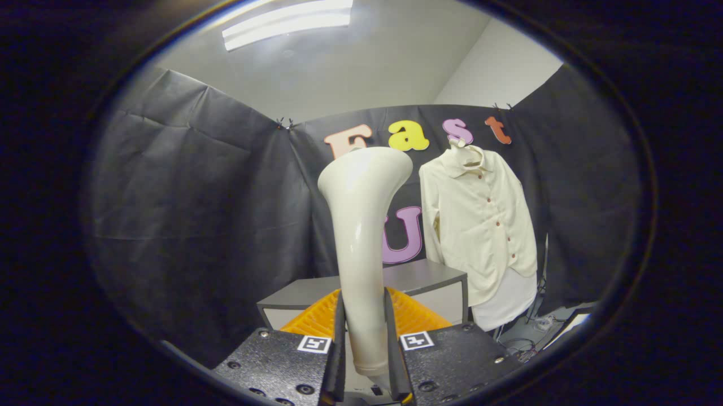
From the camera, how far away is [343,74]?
1.574 m

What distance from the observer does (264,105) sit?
5.392 feet

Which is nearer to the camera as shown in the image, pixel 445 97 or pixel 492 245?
pixel 492 245

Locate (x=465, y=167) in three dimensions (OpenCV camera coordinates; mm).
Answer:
(351, -175, 571)

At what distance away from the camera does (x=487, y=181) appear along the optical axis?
564 mm

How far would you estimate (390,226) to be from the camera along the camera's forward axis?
864 mm

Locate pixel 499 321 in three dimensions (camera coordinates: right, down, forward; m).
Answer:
(0.440, 0.423, 0.373)

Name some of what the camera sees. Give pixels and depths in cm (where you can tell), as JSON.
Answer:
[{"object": "cream garment steamer", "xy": [361, 225]}, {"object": "grey cabinet", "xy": [429, 279], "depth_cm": 38.5}, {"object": "orange ribbed basket", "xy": [316, 318], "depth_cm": 9.1}, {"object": "cream button-up shirt", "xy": [480, 220], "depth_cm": 53.0}]

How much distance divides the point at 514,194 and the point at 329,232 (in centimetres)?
84.0

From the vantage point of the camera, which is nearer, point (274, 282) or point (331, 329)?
point (331, 329)

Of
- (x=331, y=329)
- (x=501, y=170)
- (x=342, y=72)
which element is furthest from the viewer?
(x=342, y=72)

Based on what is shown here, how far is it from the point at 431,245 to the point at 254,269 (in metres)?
0.612

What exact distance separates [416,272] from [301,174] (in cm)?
75.9

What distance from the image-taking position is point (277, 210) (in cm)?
71.2

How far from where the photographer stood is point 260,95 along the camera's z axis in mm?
1471

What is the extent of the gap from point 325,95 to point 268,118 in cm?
146.0

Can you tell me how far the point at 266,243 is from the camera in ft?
1.994

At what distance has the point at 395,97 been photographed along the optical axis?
2.129m
